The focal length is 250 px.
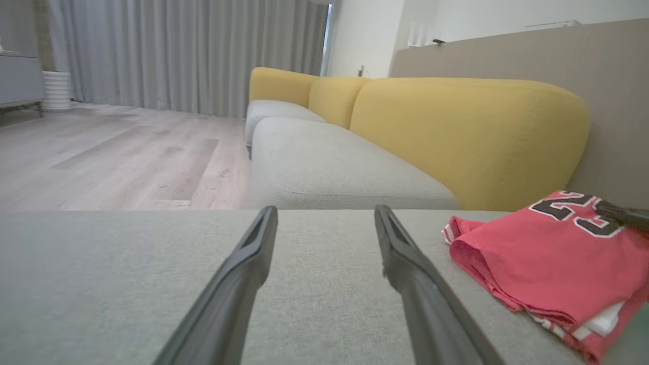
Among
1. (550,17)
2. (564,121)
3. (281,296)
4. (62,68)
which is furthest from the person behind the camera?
(62,68)

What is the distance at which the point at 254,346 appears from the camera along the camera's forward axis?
0.160 m

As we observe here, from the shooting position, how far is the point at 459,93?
2.603 ft

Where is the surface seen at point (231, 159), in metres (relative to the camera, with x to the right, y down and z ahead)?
(-0.621, -0.225, 1.657)

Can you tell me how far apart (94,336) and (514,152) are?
82.0 centimetres

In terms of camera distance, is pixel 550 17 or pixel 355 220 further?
pixel 550 17

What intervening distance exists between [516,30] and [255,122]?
149.1cm

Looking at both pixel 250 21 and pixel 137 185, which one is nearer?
pixel 137 185

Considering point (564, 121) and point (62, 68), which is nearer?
point (564, 121)

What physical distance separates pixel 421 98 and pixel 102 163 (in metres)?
1.600

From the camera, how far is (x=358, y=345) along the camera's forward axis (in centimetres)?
17.0

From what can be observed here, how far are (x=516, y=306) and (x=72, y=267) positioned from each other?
1.307ft

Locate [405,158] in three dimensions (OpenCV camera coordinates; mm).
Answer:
(331, -144, 1011)

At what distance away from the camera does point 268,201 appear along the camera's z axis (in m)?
0.558

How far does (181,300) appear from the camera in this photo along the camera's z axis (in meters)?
0.184

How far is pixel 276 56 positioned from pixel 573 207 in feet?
11.281

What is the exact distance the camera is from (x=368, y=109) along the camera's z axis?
53.88 inches

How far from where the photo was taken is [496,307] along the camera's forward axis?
225 mm

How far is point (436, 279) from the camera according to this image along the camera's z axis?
81 millimetres

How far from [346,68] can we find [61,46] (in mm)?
2954

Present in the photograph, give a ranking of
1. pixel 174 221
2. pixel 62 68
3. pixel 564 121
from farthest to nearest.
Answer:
1. pixel 62 68
2. pixel 564 121
3. pixel 174 221

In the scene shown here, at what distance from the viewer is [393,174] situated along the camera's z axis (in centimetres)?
69.1

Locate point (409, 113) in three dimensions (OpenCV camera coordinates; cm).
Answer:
(35.0, -32.9, 101.6)
